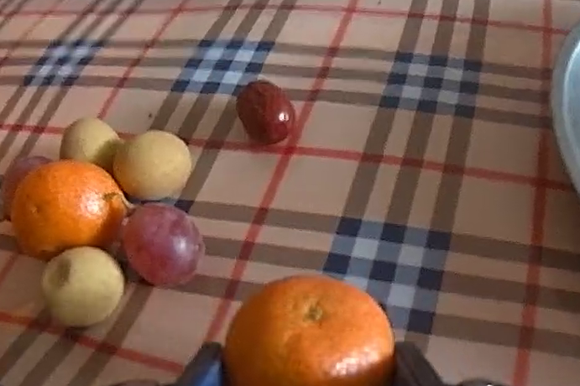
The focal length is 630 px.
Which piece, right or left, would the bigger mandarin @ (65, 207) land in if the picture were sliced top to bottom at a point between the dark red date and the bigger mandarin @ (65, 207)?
left
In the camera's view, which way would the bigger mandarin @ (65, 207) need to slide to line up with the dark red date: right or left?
right
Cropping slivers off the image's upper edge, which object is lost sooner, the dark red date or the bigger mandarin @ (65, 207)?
the dark red date
